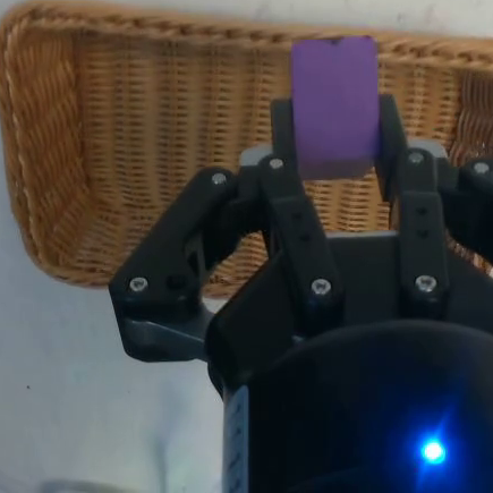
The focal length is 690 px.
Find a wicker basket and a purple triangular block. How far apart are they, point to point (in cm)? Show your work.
Wicker basket: at (142, 130), depth ≈ 44.1 cm
Purple triangular block: at (334, 104), depth ≈ 20.2 cm
Gap in the image plane ≈ 9.3 cm
Depth gap = 44.1 - 20.2 = 23.9 cm
Straight-line distance = √(gap in the image plane² + depth gap²) = √(9.3² + 23.9²) = 25.6 cm
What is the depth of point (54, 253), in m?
0.450
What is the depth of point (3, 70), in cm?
36.7
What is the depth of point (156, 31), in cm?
34.9
